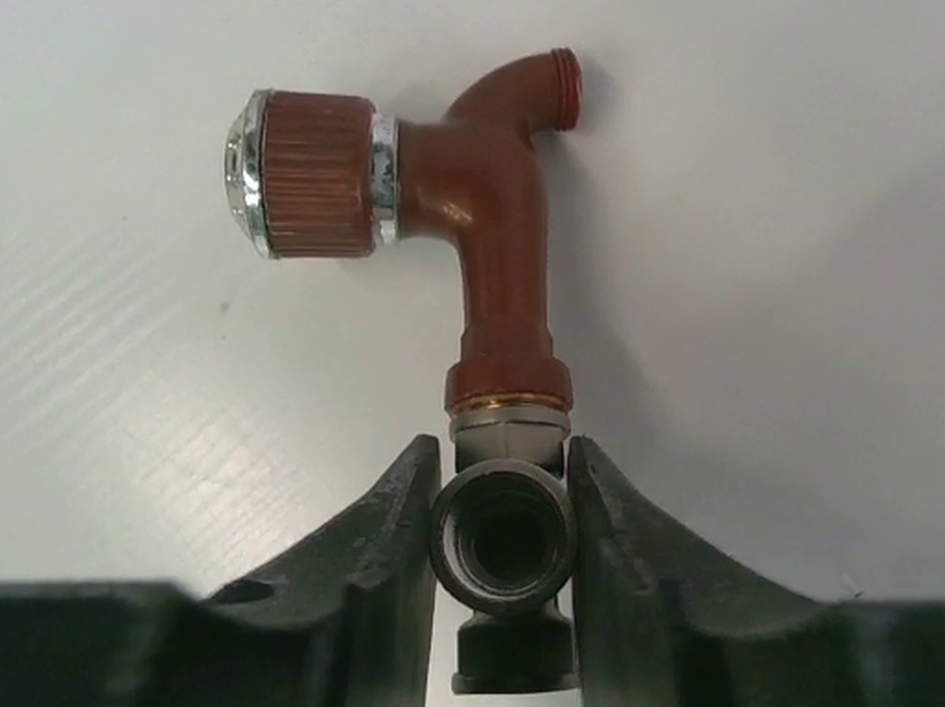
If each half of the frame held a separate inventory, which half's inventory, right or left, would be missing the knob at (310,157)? Right.
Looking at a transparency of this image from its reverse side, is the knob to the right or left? Right.
